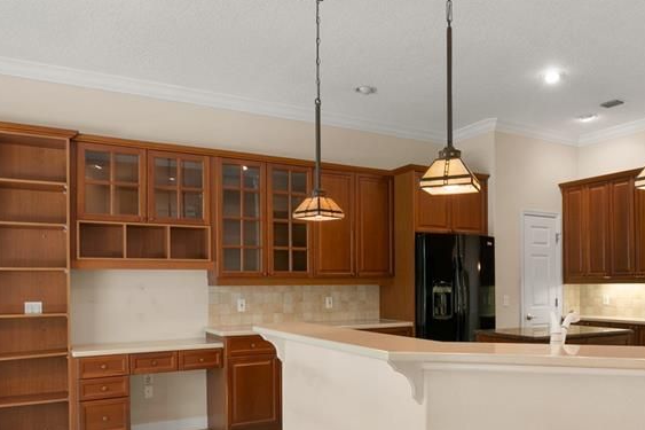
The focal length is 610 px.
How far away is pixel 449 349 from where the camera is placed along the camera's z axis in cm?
244

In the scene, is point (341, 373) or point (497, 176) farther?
point (497, 176)

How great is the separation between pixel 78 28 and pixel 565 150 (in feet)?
16.4

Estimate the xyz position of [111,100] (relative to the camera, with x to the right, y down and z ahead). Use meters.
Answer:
(-1.71, -0.93, 5.51)

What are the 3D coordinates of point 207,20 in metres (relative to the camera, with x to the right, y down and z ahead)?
(-0.72, -1.27, 4.30)

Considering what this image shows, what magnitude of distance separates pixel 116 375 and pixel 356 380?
2.54 meters

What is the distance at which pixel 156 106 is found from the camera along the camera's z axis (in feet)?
18.5

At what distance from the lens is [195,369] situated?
5215 mm

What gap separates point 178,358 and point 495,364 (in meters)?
3.30

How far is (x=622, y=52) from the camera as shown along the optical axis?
4.41 metres

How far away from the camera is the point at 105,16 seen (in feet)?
14.2

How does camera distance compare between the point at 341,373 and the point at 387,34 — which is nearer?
the point at 341,373

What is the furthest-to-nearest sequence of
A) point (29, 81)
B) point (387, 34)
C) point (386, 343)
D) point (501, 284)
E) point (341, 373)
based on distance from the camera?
point (501, 284)
point (29, 81)
point (387, 34)
point (341, 373)
point (386, 343)

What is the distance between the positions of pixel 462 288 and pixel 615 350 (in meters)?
3.53

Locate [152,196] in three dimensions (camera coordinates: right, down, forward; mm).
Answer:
(-1346, -129, 5247)

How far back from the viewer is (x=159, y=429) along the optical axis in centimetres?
532

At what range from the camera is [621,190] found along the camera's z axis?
5907 millimetres

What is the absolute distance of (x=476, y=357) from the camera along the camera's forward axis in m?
2.28

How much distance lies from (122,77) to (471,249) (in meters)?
3.46

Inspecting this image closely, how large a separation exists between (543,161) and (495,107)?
1157 millimetres

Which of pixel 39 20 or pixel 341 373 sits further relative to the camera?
pixel 39 20

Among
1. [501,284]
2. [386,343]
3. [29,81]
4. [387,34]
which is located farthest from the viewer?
[501,284]

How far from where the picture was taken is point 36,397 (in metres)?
4.82
